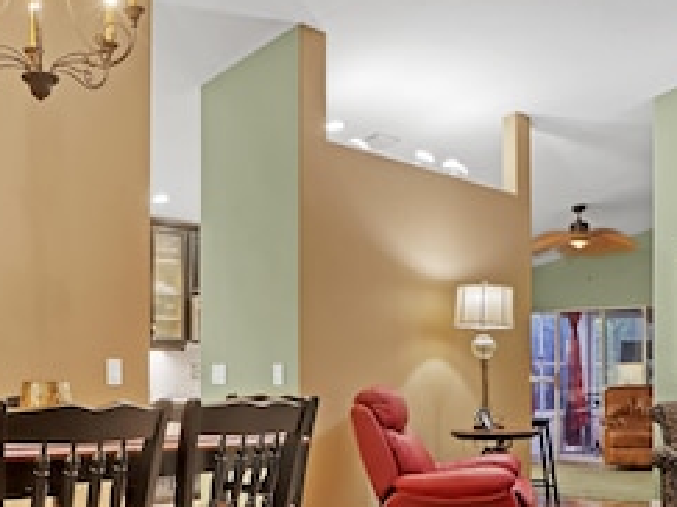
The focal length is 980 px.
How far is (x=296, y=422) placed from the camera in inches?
106

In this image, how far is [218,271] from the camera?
5.97 m

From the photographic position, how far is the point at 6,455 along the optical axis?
86.3 inches

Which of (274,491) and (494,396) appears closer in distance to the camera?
(274,491)

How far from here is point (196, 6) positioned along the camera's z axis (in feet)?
17.4

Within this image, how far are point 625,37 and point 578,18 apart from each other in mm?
544

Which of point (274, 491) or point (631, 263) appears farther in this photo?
point (631, 263)

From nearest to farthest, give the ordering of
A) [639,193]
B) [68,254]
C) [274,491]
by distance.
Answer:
[274,491] → [68,254] → [639,193]

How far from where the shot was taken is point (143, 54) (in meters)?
4.72

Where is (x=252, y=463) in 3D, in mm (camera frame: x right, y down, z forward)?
(-233, 570, 2606)

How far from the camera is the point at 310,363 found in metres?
5.45

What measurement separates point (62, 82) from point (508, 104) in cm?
376

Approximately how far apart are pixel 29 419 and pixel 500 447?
15.1ft

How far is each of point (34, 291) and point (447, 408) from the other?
3.23 m

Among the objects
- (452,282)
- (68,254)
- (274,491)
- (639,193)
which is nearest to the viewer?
(274,491)

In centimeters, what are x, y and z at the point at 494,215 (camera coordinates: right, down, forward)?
(111, -25, 707)

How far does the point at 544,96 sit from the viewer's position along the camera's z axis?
283 inches

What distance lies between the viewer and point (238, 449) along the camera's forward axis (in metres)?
2.55

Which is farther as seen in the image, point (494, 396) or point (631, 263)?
point (631, 263)

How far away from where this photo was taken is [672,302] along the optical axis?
7.71 meters

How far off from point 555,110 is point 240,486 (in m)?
5.55

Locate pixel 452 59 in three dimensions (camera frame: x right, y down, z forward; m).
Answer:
(0.71, -1.20, 6.31)

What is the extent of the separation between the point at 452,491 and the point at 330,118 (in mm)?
2889
